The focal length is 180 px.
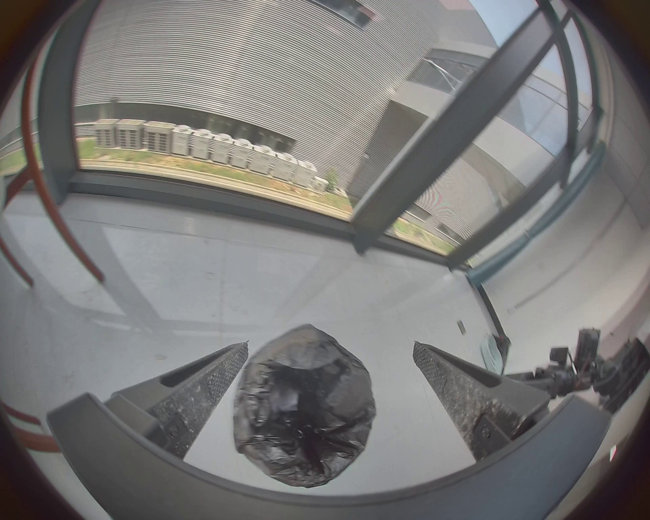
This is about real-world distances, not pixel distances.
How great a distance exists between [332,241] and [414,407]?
0.86 m

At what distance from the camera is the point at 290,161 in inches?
24.39

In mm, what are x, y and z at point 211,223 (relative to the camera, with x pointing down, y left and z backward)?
(-135, 424, -578)

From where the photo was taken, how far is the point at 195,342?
1.194ft

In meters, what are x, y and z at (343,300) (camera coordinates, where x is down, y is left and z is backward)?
(0.166, -0.076, -0.711)

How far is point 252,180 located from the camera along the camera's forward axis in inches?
25.38

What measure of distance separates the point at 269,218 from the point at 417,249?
119.8 centimetres

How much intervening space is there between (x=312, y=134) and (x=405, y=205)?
49.8 cm

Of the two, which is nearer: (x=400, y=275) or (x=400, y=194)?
(x=400, y=194)

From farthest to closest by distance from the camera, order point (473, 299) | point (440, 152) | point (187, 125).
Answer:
point (473, 299)
point (440, 152)
point (187, 125)

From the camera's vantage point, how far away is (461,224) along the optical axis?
4.123 feet

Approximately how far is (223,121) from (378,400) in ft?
3.58

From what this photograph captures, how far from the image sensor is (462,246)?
62.17 inches

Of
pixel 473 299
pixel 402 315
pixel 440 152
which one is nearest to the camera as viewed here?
pixel 440 152

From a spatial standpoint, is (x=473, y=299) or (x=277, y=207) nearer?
(x=277, y=207)

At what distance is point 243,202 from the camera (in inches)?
25.96

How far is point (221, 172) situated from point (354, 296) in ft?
2.45

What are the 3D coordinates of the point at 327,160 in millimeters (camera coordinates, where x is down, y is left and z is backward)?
(-402, -9, -656)

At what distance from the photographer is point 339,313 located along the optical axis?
2.167 ft

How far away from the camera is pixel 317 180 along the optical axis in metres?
0.73

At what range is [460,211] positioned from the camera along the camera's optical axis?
1.11 meters

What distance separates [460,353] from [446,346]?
228mm

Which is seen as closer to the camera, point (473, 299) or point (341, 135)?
point (341, 135)
